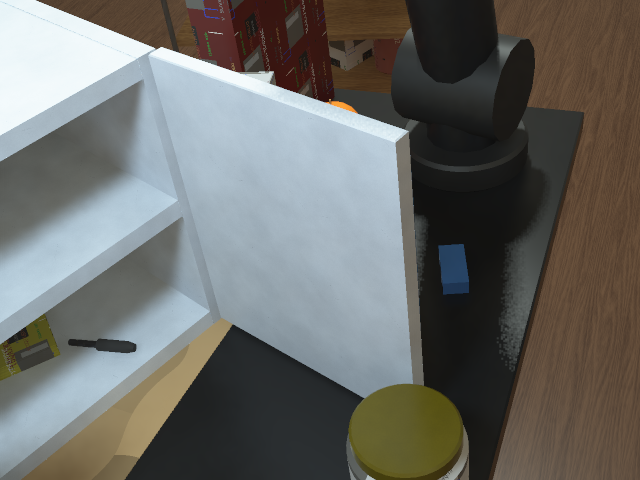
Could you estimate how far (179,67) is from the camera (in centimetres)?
62.3

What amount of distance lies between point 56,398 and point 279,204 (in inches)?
11.17

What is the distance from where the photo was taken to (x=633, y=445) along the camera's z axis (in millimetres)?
1416

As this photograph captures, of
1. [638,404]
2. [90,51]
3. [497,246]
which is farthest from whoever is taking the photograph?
[638,404]

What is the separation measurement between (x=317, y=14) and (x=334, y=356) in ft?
1.54

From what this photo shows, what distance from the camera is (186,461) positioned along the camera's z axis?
70.9 centimetres

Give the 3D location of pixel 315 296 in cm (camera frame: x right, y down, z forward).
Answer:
(-0.4, 4.5, 68.6)

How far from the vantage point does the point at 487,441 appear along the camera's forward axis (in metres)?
0.69

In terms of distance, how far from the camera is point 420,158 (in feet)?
3.05

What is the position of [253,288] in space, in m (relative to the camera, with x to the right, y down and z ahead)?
(-0.058, 0.042, 0.748)

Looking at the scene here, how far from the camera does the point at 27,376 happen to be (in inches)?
30.61

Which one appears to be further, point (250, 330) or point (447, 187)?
point (447, 187)

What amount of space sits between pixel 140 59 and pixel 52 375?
0.31 metres

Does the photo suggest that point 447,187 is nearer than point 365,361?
No

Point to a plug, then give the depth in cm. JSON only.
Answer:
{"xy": [105, 345], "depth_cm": 78.2}

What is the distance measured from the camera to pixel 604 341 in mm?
1589

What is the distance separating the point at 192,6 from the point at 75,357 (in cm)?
36.4

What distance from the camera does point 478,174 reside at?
0.91 m
